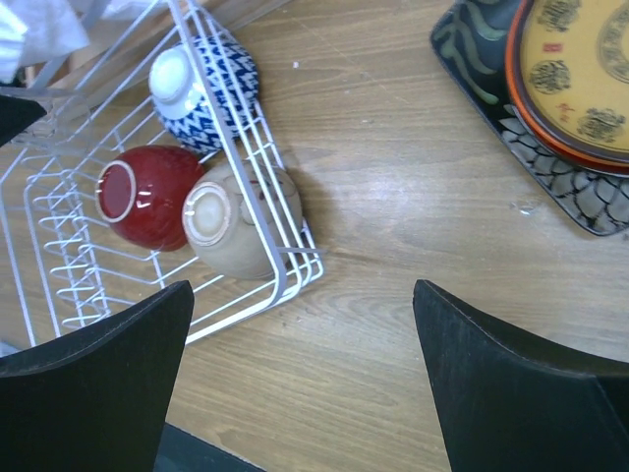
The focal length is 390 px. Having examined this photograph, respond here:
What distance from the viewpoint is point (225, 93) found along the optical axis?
338mm

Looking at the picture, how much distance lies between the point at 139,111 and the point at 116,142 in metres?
0.06

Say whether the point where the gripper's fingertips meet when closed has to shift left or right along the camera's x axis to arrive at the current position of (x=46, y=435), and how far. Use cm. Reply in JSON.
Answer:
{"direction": "left", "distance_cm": 4.4}

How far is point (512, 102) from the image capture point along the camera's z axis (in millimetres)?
248

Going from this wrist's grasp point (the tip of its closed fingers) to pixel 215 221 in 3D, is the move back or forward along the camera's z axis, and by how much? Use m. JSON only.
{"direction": "forward", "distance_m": 0.162}

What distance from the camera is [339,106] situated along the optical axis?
34.8cm

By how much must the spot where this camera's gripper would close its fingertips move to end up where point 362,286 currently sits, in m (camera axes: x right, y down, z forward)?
(0.045, 0.023, 0.189)

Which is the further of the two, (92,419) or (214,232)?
(214,232)

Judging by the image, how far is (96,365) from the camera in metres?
0.09

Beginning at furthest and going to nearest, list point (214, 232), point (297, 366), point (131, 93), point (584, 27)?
point (131, 93) → point (297, 366) → point (214, 232) → point (584, 27)

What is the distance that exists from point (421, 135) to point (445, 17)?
85 millimetres

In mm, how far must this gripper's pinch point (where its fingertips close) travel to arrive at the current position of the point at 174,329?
48

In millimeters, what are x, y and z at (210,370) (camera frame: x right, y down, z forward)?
(-118, 146, 426)

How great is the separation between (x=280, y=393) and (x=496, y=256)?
0.24 meters

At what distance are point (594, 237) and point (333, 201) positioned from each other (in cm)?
19.9

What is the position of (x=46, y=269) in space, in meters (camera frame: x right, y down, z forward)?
(-0.418, 0.049, 0.590)

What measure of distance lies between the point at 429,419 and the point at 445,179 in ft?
0.63

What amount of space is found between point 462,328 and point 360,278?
0.24 metres

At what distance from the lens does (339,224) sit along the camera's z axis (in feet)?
1.14

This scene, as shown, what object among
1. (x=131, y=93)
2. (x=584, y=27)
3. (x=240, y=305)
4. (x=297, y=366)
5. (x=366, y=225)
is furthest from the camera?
(x=131, y=93)

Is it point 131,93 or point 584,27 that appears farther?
point 131,93

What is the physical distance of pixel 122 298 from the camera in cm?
49.9

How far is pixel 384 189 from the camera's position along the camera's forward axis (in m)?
0.33

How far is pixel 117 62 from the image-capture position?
43.2 cm

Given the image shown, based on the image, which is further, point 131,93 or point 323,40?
point 131,93

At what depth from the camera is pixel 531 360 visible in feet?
0.23

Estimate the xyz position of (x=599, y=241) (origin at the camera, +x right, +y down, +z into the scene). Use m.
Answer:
(0.189, 0.002, 0.256)
